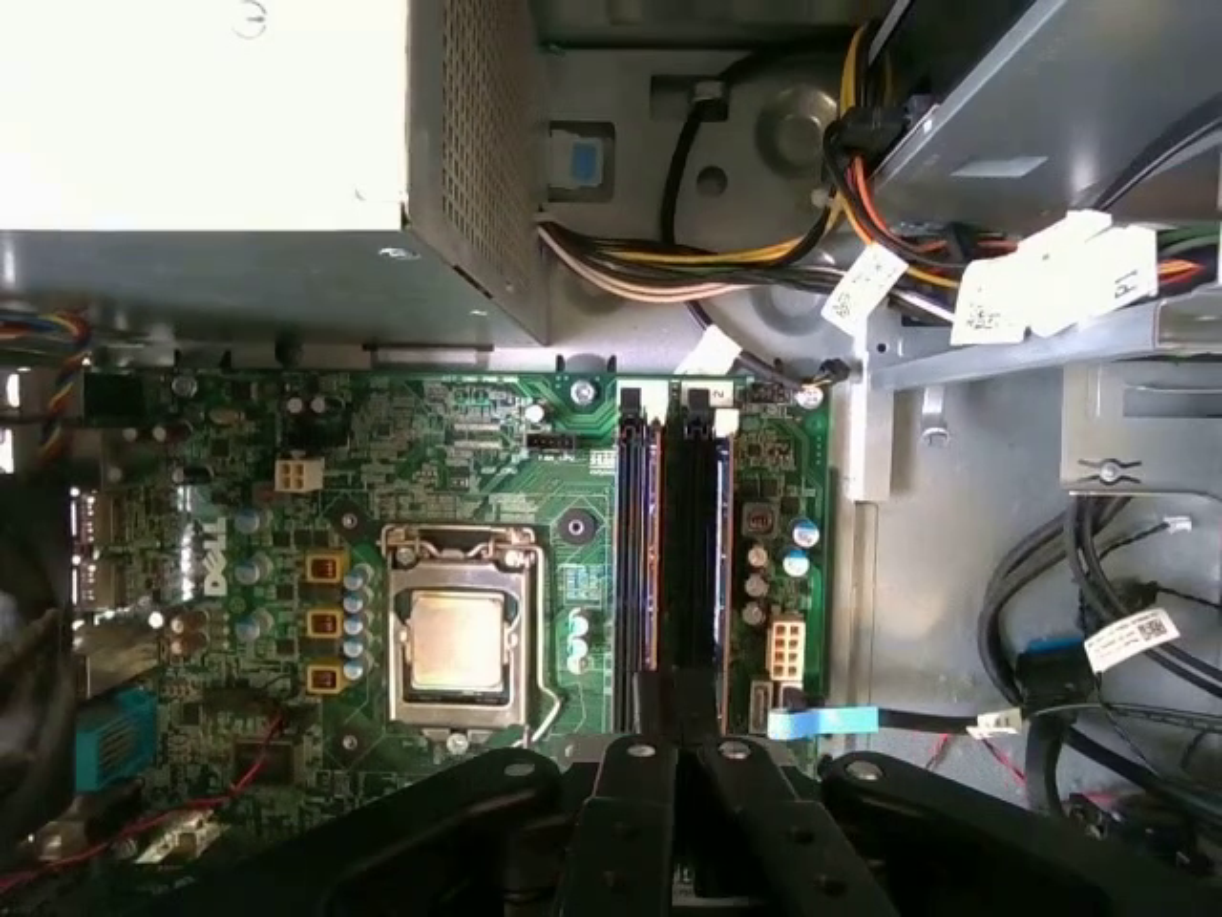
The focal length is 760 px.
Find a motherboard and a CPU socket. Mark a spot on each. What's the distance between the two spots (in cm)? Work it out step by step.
Motherboard: at (401, 574), depth ≈ 24.3 cm
CPU socket: at (464, 581), depth ≈ 24.2 cm
Difference across the image ≈ 2.1 cm
Depth difference = 24.3 − 24.2 = 0.1 cm
Straight-line distance = √(difference across the image² + depth difference²) = √(2.1² + 0.1²) = 2.1 cm
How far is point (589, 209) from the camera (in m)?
0.249
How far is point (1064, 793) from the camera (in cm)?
25.1
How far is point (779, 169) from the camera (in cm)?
24.8
